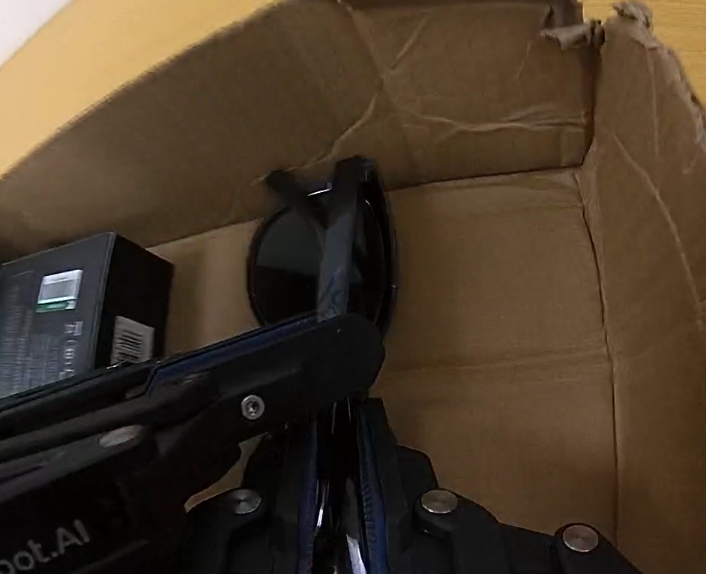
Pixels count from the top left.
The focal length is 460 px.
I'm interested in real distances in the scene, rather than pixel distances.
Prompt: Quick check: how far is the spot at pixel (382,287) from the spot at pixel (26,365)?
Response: 149 mm

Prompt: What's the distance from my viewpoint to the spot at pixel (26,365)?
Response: That's 154 mm.

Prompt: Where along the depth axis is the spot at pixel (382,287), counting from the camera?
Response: I'd say 140 mm.

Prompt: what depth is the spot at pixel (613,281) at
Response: 116 mm or so.

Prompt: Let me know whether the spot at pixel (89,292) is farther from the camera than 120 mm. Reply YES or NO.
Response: YES

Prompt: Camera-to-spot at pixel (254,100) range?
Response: Depth: 130 mm.

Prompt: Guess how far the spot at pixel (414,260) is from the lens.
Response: I'd say 149 mm.

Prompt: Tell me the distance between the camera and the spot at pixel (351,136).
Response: Close to 143 mm.

